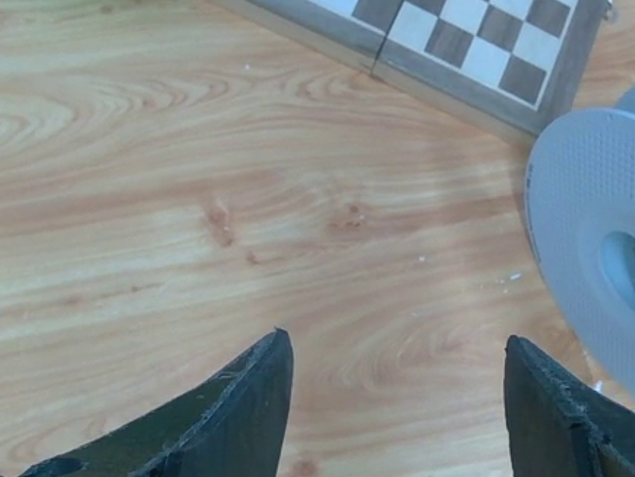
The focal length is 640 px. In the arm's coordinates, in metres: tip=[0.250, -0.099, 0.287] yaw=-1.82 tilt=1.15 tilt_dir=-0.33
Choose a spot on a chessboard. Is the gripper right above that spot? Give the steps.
Chessboard: at (457, 3)
Going straight down, the gripper lands at: (321, 401)
Error right in the picture ≈ 0.085 m
Error up in the picture ≈ 0.288 m
Picture right, in the arm's axes = (cos(yaw), sin(yaw)) = (cos(-1.82), sin(-1.82)) = (-0.247, -0.969)
Picture up, in the arm's axes = (-sin(yaw), cos(yaw)) = (0.969, -0.247)
Move = error right · picture right + error up · picture up = 0.085 · (-0.247, -0.969) + 0.288 · (0.969, -0.247) = (0.258, -0.154) m
Target = tip + move = (0.250, -0.099) + (0.258, -0.154) = (0.508, -0.253) m
Length of the move = √(0.258² + (-0.154)²) = 0.300 m
Lined up (within 0.02 m)? 0.300 ≥ 0.02, so no
